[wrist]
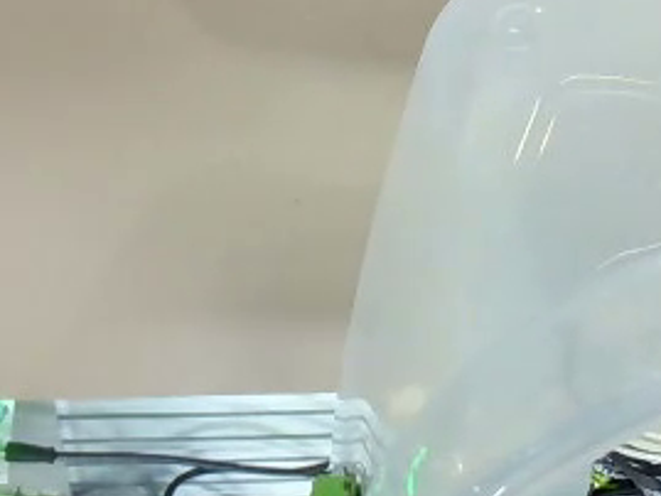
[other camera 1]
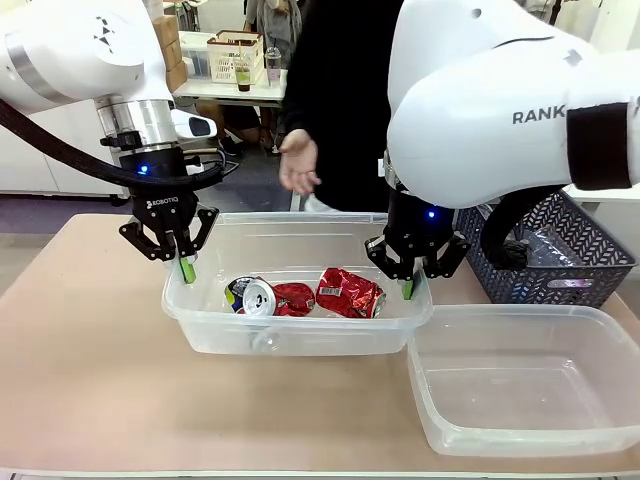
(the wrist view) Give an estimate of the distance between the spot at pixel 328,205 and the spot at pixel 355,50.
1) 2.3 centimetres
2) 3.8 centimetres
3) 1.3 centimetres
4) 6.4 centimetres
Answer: 4)
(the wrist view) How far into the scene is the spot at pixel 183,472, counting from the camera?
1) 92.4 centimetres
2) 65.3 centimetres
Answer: 2)
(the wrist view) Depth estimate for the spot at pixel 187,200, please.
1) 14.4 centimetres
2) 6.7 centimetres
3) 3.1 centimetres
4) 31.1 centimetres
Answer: 4)
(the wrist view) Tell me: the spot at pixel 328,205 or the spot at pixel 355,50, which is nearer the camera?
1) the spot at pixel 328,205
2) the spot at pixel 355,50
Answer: 2)
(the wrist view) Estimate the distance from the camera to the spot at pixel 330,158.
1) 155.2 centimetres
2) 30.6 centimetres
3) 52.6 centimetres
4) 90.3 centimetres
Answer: 2)
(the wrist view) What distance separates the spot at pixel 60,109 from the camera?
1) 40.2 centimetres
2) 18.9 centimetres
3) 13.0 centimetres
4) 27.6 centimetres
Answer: 4)
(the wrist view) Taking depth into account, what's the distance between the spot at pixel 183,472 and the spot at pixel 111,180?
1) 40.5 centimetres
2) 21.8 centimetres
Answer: 1)
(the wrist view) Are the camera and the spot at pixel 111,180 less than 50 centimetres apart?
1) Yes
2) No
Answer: 1)
